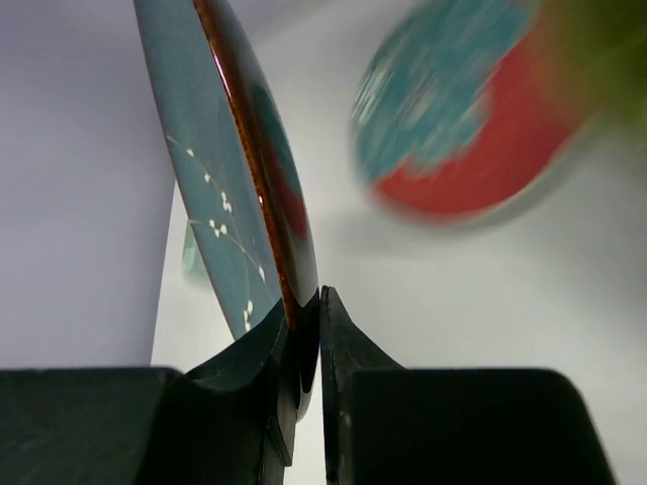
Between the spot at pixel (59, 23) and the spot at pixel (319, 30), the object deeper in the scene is the spot at pixel (59, 23).
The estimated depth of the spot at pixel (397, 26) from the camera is 37.8 centimetres.
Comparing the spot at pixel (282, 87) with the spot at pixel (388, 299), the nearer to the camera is the spot at pixel (388, 299).
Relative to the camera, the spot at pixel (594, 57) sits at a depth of 27.2 centimetres.
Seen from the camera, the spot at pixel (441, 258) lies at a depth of 33.8 centimetres.
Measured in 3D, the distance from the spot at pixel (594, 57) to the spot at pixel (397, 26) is 17.6 centimetres.
